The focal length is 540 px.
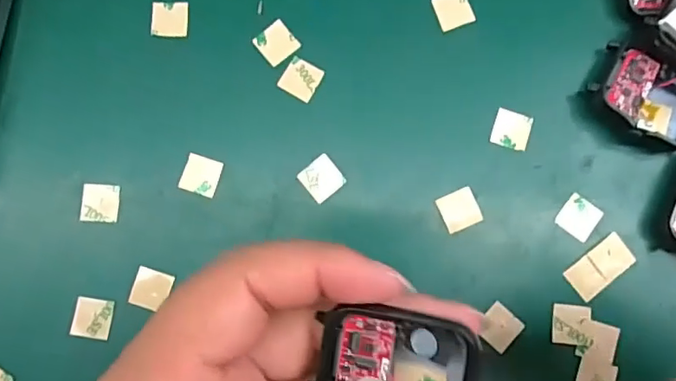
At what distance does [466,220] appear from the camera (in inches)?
8.78

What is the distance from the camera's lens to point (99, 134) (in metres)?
0.23

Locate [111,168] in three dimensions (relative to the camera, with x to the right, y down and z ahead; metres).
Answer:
(-0.095, -0.009, 0.226)

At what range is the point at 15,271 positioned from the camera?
0.22 metres

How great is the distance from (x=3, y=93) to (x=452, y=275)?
0.20m

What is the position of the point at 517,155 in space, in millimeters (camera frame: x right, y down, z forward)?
(76, -15, 227)

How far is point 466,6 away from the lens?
234 millimetres

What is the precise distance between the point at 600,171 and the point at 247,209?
148 mm

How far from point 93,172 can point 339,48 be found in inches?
4.59

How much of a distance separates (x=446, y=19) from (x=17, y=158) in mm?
192

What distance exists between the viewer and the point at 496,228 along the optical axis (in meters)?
0.22

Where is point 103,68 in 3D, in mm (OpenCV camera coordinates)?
(-99, -51, 227)

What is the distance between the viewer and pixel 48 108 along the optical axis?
22.5cm

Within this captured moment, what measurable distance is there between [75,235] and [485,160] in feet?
0.57

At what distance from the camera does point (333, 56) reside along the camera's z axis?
0.23 m

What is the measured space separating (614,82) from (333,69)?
116 millimetres

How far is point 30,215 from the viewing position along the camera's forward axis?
0.22m

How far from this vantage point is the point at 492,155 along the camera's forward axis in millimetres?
227
